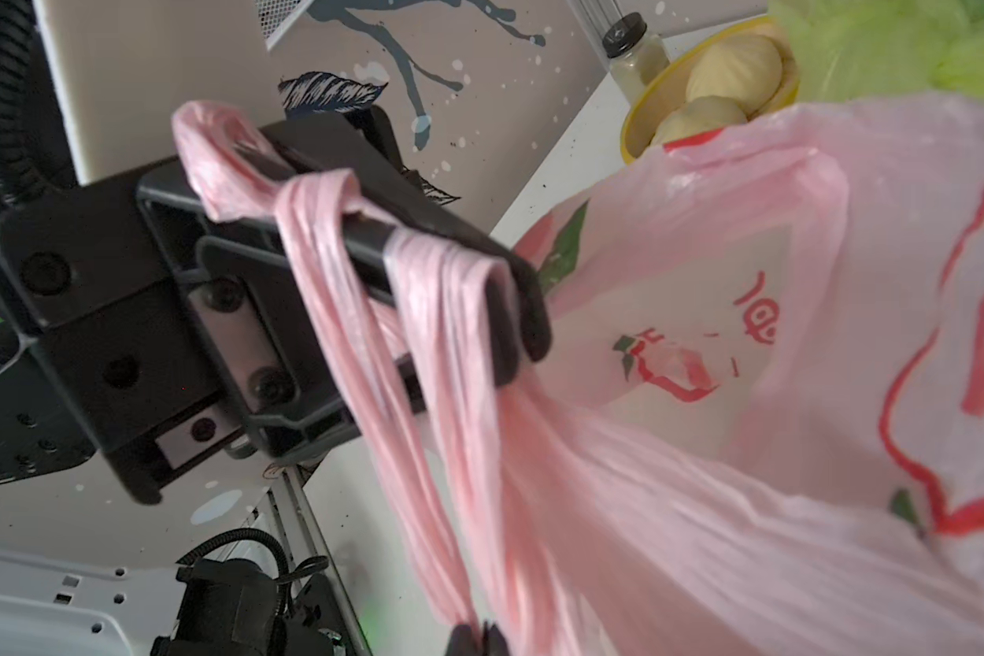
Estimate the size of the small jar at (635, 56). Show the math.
True size ≈ 6.3 cm
Edges: (614, 24), (651, 80)
Size in the image = √((651 − 614)² + (80 − 24)²) = 67 px
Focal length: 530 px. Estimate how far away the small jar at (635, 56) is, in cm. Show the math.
Depth = focal length × true size / size in the image = 530 × 6.3 / 67 = 49.8 cm
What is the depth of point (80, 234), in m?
0.10
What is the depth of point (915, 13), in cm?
18.8
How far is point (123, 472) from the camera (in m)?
0.12
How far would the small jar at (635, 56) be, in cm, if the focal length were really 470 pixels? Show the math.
Depth = focal length × true size / size in the image = 470 × 6.3 / 67 = 44.2 cm
